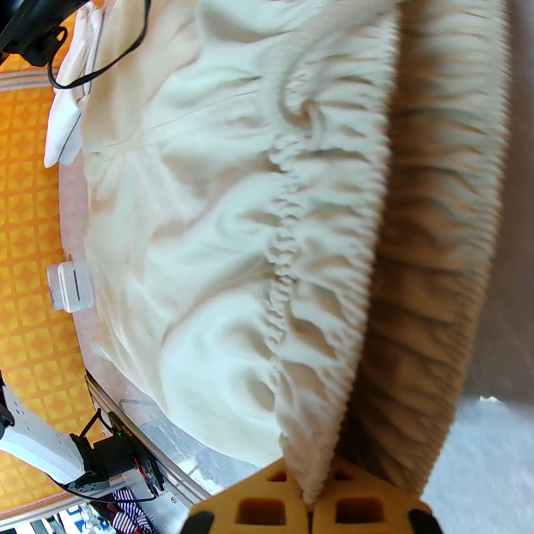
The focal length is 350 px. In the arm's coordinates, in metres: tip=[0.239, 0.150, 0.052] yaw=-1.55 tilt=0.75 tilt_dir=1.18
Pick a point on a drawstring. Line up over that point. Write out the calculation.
Drawstring: at (341, 15)
Spot straight below the gripper: (330, 444)
Error right in the image ≈ -0.004 m
Error up in the image ≈ 0.131 m
Image right, in the arm's axes = (cos(yaw), sin(yaw)) = (cos(-1.55), sin(-1.55)) = (0.021, -1.000)
Image up, in the arm's axes = (-sin(yaw), cos(yaw)) = (1.000, 0.021)
Move = error right × image right + error up × image up = -0.004 × (0.021, -1.000) + 0.131 × (1.000, 0.021) = (0.131, 0.007) m
Goal = tip + move = (0.239, 0.150) + (0.131, 0.007) = (0.370, 0.157) m
Distance to move = √(0.131² + 0.007²) = 0.131 m
Already lined up (within 0.02 m)? 0.131 ≥ 0.02, so no
